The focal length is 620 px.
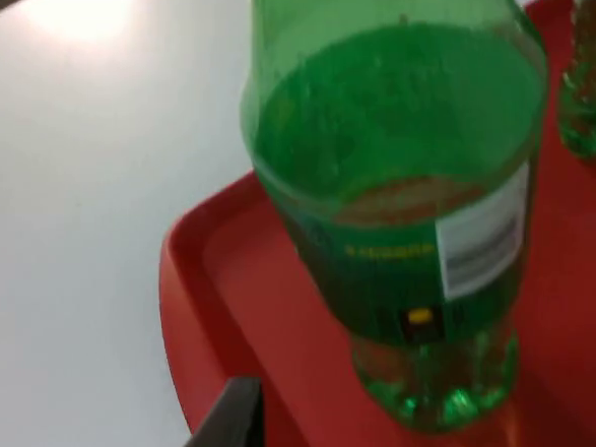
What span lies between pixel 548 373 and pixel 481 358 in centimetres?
7.0

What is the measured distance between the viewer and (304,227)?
0.139 meters

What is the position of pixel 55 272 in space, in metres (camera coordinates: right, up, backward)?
(-0.140, -0.029, -0.358)

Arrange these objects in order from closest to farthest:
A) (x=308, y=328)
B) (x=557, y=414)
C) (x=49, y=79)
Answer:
1. (x=557, y=414)
2. (x=308, y=328)
3. (x=49, y=79)

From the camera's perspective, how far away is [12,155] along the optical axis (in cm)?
43.2

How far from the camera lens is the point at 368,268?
0.460 ft

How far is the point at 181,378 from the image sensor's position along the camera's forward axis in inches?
10.71

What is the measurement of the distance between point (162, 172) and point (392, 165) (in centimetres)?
27.8

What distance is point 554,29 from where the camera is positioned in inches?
14.03

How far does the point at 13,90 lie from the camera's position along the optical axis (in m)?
0.479

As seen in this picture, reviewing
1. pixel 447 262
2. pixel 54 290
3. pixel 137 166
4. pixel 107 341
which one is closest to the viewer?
pixel 447 262

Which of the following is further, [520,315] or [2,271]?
[2,271]

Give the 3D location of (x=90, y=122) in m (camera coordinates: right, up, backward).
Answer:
(-0.143, 0.070, -0.433)

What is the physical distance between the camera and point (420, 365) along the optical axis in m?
0.194

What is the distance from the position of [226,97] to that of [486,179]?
0.308 m

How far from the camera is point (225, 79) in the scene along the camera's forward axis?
423 millimetres

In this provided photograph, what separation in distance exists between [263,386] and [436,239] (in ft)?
0.563

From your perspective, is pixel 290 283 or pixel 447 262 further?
pixel 290 283

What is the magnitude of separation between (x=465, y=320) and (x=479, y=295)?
1.1cm

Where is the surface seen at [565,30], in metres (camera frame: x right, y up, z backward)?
(0.149, 0.107, -0.355)

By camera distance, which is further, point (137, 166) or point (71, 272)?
point (137, 166)

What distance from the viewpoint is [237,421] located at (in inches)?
3.69

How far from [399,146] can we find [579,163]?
217 mm
